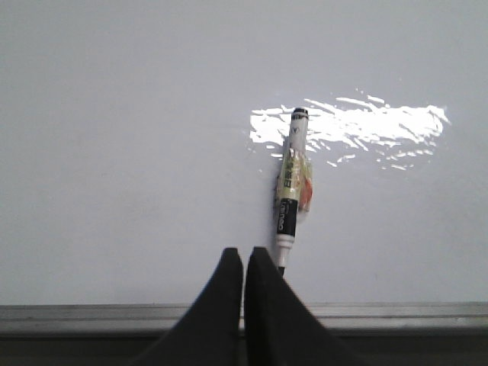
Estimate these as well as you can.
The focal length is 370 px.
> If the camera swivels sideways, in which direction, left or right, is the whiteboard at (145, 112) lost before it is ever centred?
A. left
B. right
B. right
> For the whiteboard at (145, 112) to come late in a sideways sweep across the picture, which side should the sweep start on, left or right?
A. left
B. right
B. right
